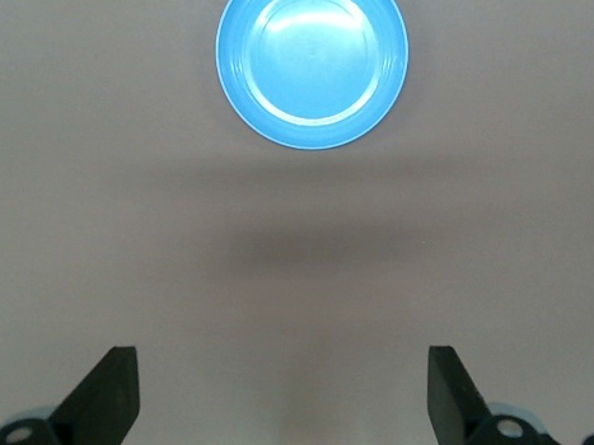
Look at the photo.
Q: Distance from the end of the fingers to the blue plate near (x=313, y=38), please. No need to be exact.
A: 16 inches
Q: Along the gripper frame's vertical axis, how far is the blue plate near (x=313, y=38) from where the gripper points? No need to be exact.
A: 7 inches up
